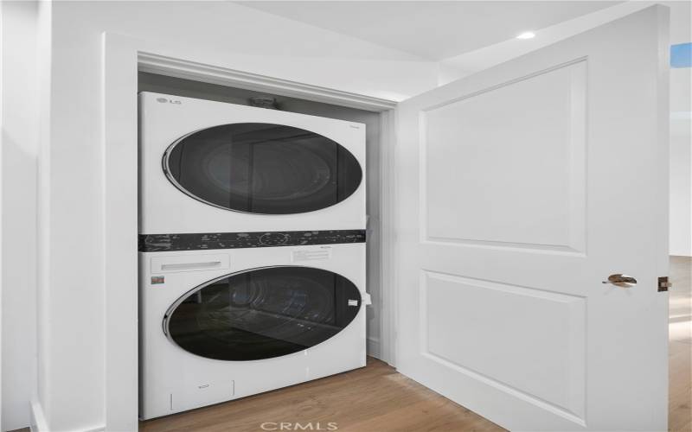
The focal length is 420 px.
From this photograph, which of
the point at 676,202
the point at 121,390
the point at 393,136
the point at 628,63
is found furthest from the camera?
the point at 676,202

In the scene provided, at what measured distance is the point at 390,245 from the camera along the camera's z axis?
2.75 meters

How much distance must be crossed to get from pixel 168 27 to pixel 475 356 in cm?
212

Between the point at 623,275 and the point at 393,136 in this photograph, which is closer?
the point at 623,275

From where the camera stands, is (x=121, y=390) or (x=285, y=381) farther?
(x=285, y=381)

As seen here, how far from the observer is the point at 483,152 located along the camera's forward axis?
2043 mm

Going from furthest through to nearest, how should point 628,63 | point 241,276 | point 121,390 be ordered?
point 241,276
point 121,390
point 628,63

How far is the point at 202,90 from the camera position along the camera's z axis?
115 inches

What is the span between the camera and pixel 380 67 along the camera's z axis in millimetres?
2588

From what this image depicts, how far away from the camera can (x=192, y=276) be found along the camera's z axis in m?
2.04

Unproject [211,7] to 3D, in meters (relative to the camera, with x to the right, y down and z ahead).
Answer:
(-0.64, -1.00, 2.02)

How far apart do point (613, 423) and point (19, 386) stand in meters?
2.56

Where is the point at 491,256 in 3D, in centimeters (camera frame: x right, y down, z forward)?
(68, 19, 198)

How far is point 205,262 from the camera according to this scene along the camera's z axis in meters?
2.07

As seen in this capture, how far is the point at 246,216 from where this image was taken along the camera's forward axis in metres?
2.20

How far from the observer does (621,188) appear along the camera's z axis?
4.94 ft

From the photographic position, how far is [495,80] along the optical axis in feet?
6.48

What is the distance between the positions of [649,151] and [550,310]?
707mm

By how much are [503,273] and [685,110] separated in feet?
19.3

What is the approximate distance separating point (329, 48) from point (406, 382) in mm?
1964

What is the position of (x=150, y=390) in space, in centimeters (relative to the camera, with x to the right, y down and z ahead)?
(-89, 80, 194)

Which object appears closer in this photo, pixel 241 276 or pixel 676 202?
pixel 241 276

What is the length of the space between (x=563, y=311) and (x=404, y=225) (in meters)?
1.04
